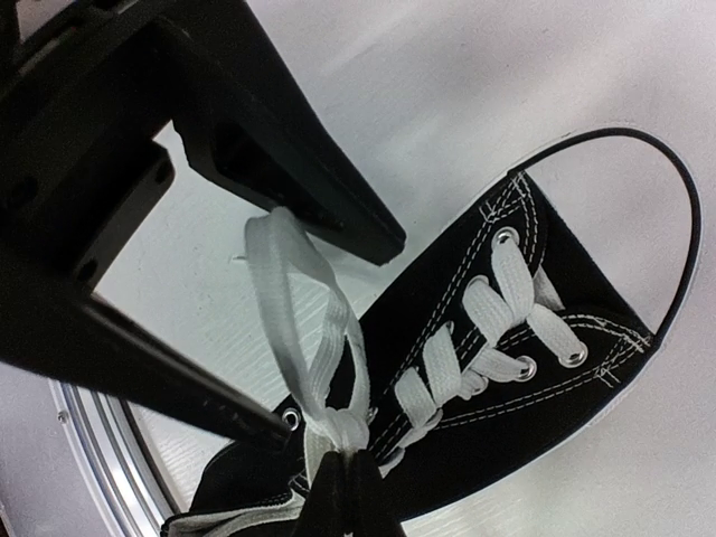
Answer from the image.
the surface at <593, 257> range from camera:
98 millimeters
the surface at <62, 393> z distance from camera:
249 millimeters
Euclidean distance the surface at <509, 236> to the surface at <568, 55>:
105 millimeters
Distance (the surface at <593, 257>, the surface at <195, 234>):
199 millimeters
the surface at <509, 236> depth estimate:
109 millimeters
shallower of the surface at <107, 424> and the surface at <568, 55>:
The surface at <568, 55>
